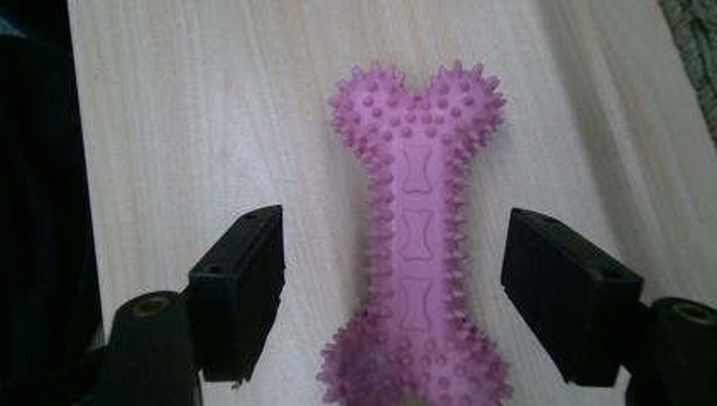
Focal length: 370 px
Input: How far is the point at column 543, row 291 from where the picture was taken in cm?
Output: 8.1
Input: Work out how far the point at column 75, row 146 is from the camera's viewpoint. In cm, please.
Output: 23.9
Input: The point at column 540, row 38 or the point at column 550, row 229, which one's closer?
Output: point at column 550, row 229
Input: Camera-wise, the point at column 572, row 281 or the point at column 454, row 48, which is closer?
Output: point at column 572, row 281
